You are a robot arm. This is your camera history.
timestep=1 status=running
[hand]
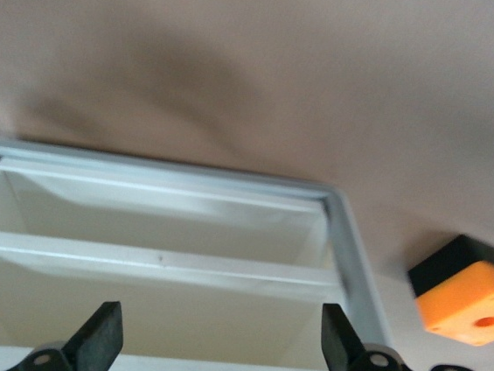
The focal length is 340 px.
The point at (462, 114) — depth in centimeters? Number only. 24
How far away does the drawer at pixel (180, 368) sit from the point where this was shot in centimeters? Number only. 17
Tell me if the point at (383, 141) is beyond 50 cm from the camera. No
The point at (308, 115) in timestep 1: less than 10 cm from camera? No
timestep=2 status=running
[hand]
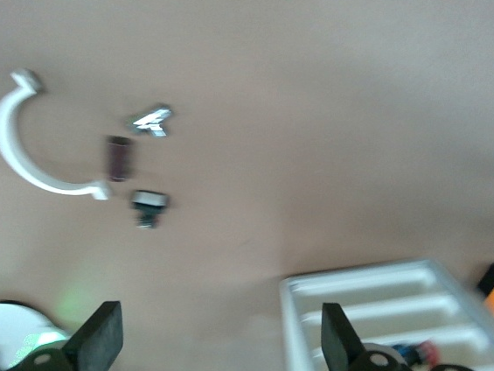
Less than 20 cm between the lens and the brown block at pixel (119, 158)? No
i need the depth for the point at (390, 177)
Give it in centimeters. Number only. 55
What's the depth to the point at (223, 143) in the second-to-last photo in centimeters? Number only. 26
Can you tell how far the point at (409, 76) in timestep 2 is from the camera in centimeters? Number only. 48
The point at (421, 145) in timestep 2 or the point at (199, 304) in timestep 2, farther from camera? point at (199, 304) in timestep 2
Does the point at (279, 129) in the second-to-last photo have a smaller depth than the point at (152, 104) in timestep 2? Yes
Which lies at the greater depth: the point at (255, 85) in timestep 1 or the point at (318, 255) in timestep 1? point at (318, 255) in timestep 1
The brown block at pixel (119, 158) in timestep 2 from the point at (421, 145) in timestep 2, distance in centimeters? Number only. 46
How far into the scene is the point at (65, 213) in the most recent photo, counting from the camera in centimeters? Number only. 54
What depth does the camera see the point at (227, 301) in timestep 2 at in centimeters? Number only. 66
